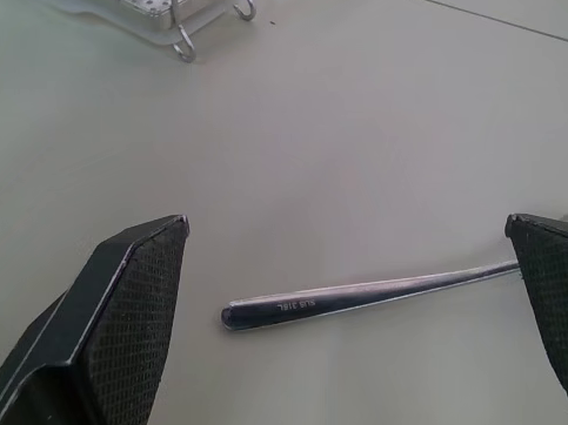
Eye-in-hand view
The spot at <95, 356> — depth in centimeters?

6.0 centimeters

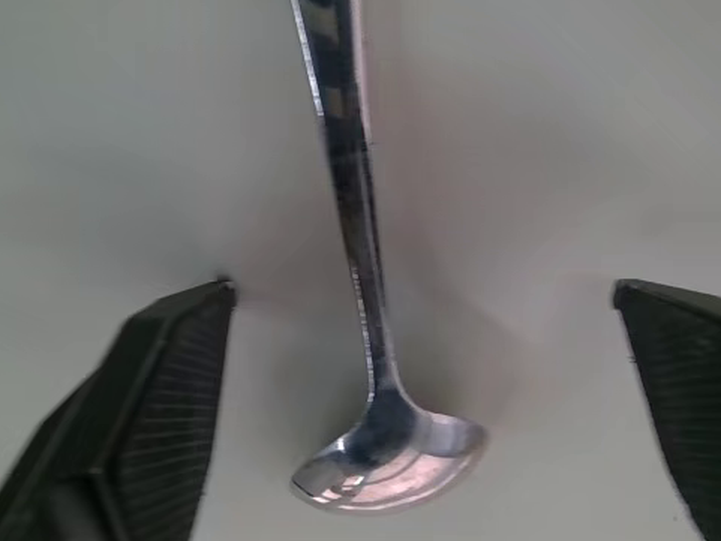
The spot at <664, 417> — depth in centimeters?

8.8 centimeters

